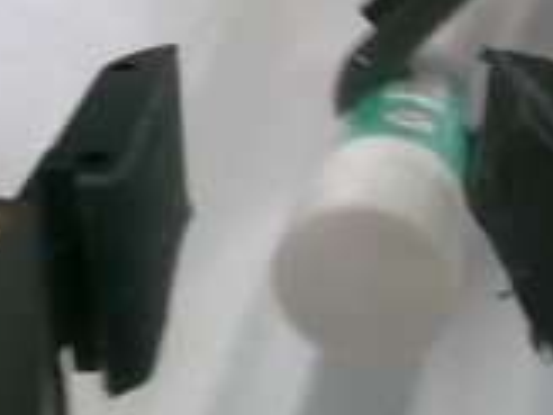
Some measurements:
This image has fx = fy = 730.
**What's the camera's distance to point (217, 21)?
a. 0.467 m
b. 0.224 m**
b

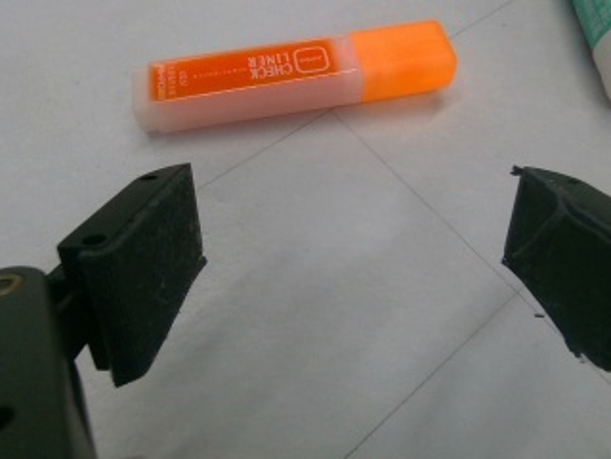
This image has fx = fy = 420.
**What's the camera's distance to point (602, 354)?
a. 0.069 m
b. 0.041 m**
a

